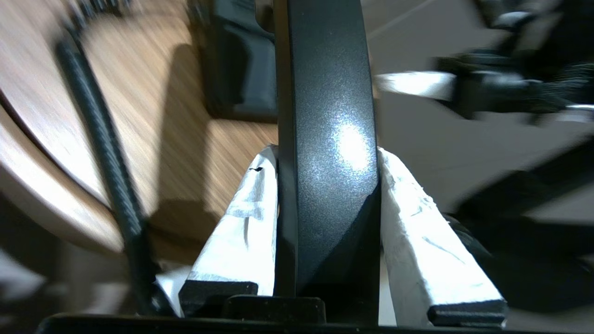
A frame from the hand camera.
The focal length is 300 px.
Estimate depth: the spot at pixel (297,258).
88mm

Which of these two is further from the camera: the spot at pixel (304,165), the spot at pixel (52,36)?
The spot at pixel (52,36)

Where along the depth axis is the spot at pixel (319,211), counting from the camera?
90mm

